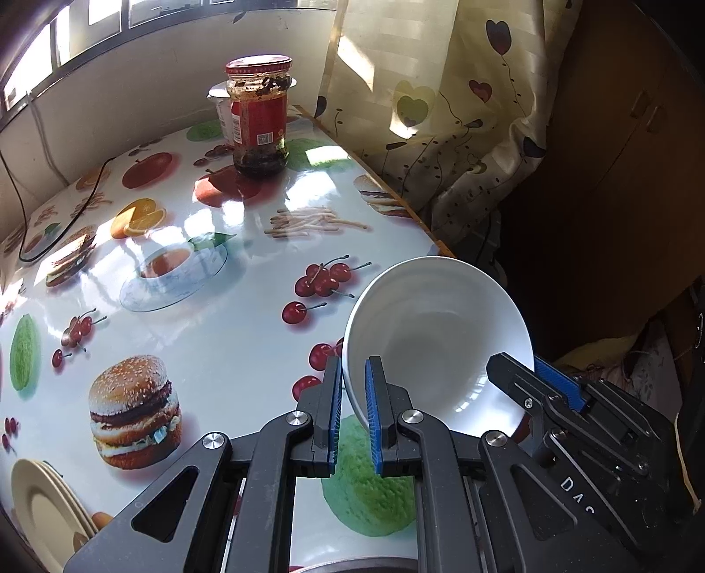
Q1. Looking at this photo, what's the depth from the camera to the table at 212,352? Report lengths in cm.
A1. around 17.2 centimeters

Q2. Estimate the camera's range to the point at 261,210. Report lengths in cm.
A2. around 24.6 centimeters

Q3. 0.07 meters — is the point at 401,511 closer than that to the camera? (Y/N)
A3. N

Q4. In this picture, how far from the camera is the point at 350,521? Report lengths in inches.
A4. around 5.1 inches

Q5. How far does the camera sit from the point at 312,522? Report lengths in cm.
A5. around 12.5 centimeters

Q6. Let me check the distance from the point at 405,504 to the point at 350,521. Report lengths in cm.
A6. around 3.8 centimeters

